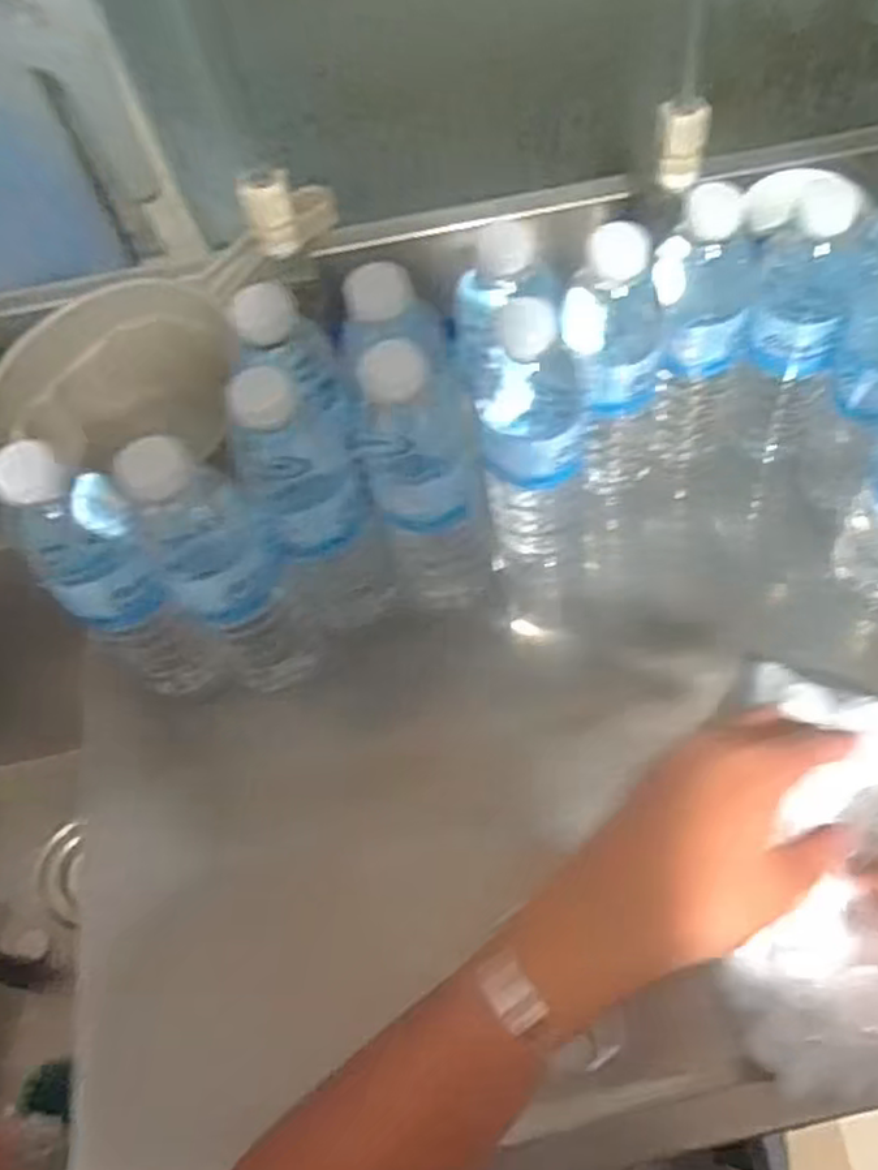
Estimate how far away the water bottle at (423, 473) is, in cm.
53.1
